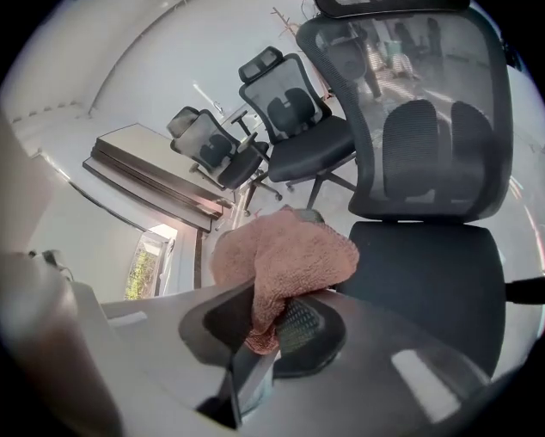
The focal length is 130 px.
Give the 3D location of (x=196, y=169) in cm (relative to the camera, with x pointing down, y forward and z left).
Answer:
(-39.3, 90.8, 60.5)

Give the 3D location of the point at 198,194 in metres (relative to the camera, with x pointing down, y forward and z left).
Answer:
(-0.286, 1.442, 0.906)

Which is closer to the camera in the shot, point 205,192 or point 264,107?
point 264,107

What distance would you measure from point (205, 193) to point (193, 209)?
0.972 ft

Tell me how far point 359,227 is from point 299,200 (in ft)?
2.530

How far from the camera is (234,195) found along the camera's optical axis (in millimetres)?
1796

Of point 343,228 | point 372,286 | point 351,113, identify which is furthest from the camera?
point 343,228

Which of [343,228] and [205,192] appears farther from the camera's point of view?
[205,192]

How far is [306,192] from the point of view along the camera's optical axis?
1.103 metres

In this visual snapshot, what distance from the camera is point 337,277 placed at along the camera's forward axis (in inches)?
2.94

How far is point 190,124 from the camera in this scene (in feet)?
3.199

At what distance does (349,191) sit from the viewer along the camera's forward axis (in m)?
0.877

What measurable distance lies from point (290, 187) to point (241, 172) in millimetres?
459

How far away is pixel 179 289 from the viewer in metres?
1.105

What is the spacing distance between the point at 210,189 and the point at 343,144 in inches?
57.41

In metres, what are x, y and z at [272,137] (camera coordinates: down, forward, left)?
(-0.630, 0.909, 0.001)

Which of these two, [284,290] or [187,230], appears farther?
[187,230]

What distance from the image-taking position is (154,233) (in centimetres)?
137.2

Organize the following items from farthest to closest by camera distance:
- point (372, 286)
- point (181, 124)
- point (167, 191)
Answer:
point (167, 191) > point (181, 124) > point (372, 286)

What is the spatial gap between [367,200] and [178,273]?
1.716 meters

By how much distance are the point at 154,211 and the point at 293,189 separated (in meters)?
1.625

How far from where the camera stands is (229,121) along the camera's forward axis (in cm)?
138.6

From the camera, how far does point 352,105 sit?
0.210 m
